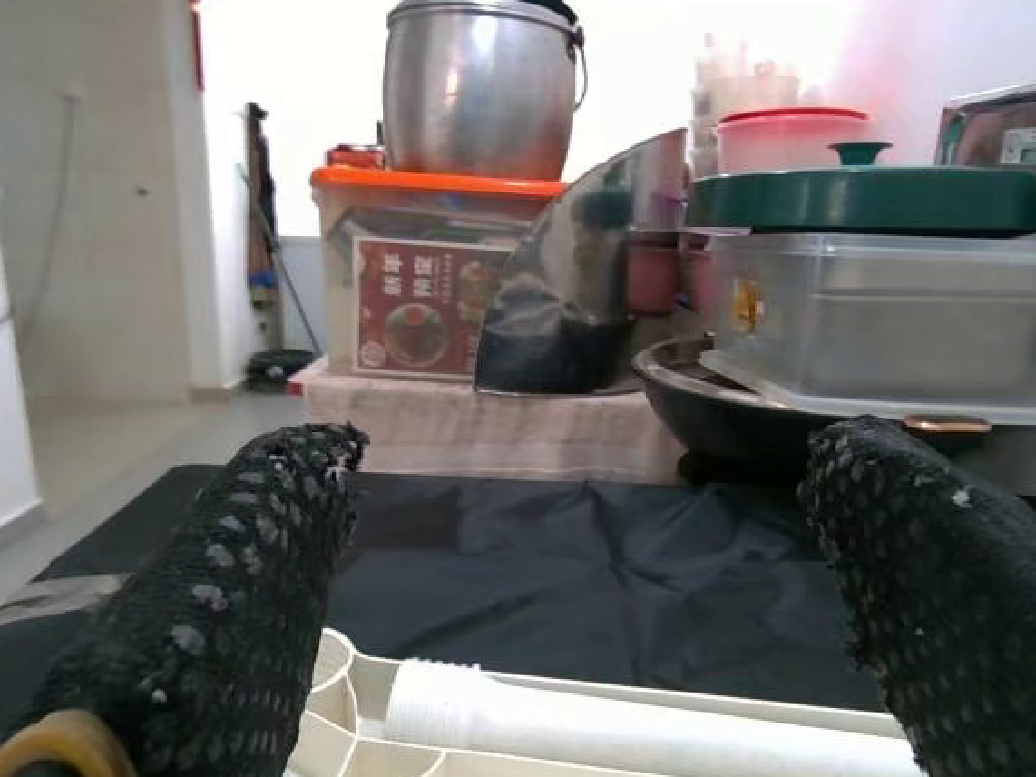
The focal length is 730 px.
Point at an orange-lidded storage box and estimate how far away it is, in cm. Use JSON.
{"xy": [416, 245], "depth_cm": 95.0}
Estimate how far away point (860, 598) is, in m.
0.087
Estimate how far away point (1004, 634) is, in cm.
6.5
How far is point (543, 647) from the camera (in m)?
0.408
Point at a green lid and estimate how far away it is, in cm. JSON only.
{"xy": [782, 193], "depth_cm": 62.0}
